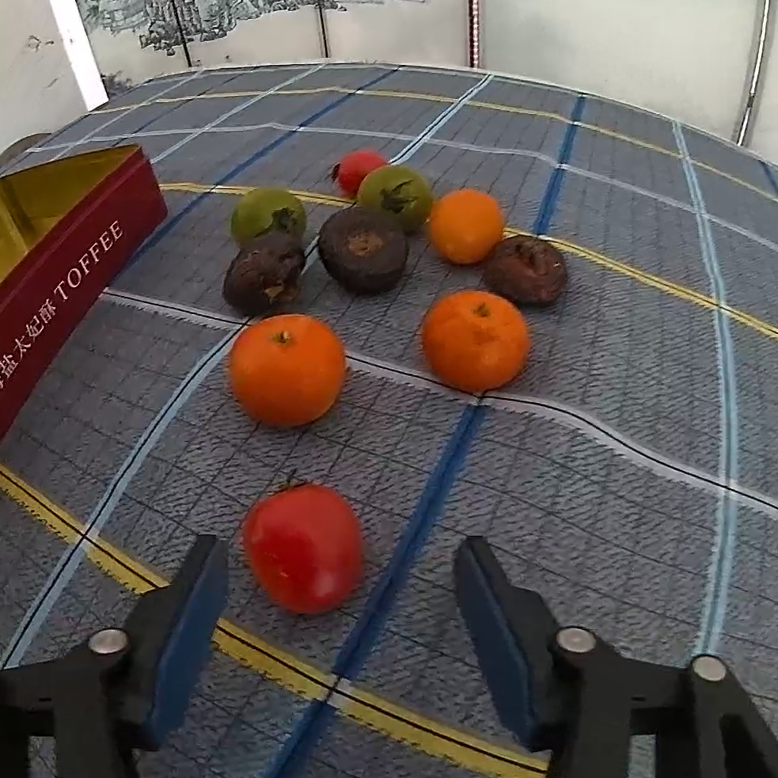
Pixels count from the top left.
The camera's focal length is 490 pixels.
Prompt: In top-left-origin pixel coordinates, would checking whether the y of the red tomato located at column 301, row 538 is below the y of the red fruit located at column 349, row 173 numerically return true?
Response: No

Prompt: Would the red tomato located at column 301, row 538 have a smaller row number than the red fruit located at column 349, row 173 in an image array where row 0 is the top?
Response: No

